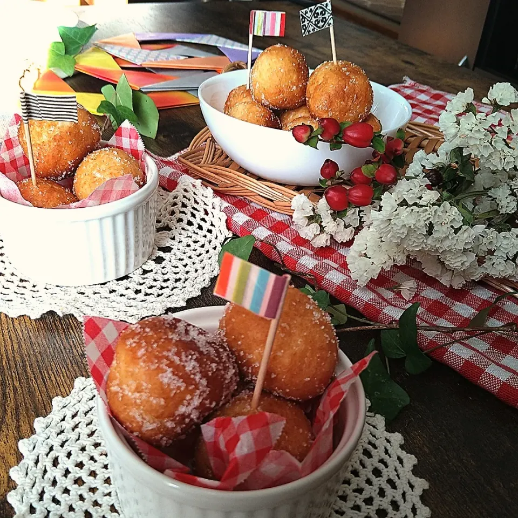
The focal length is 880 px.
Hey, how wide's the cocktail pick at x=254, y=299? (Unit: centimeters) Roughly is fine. About 2 cm
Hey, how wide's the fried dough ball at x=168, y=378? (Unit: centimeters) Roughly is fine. About 4 cm
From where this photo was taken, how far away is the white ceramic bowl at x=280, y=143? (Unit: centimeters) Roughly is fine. About 54 cm
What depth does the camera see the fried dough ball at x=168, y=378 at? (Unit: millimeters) About 298 mm
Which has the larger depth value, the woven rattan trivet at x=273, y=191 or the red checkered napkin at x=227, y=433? The woven rattan trivet
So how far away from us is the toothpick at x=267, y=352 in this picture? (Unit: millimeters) About 288 mm
